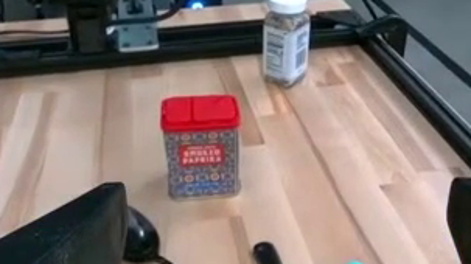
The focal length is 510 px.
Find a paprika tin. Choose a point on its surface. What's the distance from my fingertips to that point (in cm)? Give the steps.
Where the fingertips would meet: at (301, 209), depth ≈ 10.9 cm
Paprika tin: at (201, 118), depth ≈ 41.4 cm
Ahead = object depth - fingertip depth = 41.4 - 10.9 = 30.5 cm
Right of the fingertips ≈ -5.2 cm
Down from the fingertips ≈ -2.2 cm
Distance = √(ahead² + right² + down²) = √(30.5² + (-5.2)² + (-2.2)²) = 31.0 cm
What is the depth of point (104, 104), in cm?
58.7
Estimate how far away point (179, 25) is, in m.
0.732
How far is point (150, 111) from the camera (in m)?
0.574
